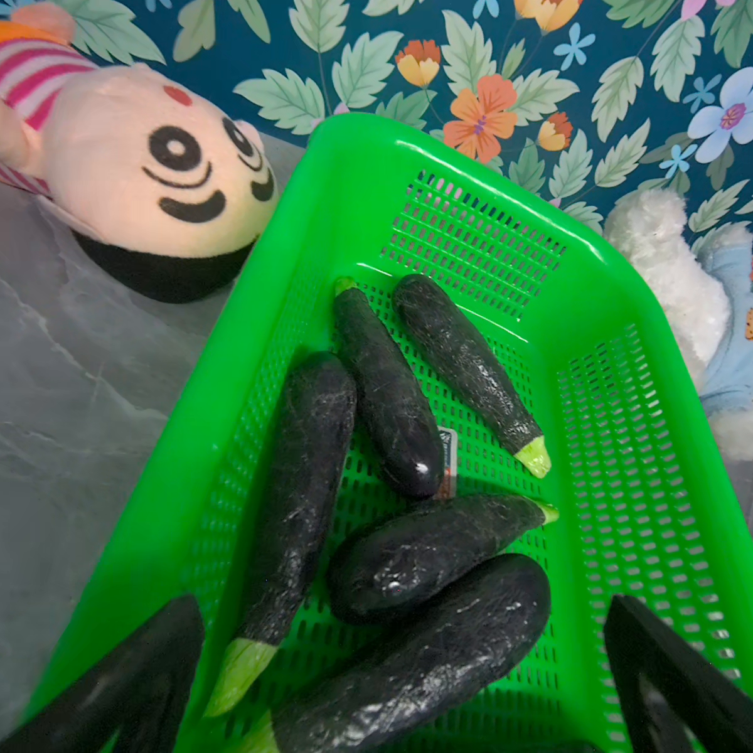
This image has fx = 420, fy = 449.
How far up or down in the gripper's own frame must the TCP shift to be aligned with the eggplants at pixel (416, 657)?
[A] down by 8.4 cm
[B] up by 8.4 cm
A
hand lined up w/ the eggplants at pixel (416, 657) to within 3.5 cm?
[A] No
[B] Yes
A
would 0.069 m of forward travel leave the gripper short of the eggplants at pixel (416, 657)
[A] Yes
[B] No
B
